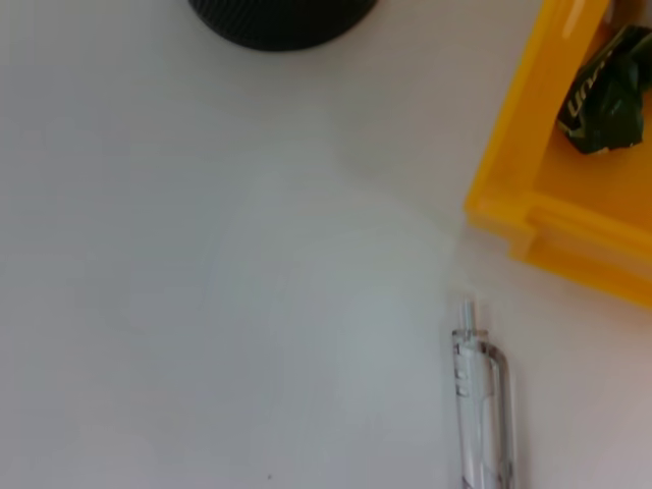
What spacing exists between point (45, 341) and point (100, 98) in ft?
0.288

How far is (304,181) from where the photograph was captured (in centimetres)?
21.1

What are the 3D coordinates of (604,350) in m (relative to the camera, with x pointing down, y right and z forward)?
(0.032, 0.083, 0.191)

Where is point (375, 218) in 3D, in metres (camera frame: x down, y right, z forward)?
(-0.009, 0.014, 0.206)

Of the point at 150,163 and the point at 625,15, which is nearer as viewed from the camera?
the point at 625,15

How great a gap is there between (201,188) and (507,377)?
0.119 m

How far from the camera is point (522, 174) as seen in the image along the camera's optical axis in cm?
13.4

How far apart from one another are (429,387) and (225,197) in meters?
0.093

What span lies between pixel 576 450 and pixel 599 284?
0.056m

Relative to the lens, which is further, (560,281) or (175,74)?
(175,74)

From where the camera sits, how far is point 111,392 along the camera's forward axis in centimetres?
20.4

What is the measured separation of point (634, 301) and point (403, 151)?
0.280 ft

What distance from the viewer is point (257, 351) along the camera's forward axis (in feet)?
0.660

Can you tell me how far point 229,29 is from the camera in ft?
0.701

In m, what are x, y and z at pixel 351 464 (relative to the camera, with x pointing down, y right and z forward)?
(0.067, 0.006, 0.192)

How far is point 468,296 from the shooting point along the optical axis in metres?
0.198

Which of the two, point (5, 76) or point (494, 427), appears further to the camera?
point (5, 76)

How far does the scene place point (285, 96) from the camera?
21.8 centimetres

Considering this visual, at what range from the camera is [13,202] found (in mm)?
220

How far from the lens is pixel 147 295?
209 millimetres

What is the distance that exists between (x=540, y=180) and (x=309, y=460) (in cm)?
11.5
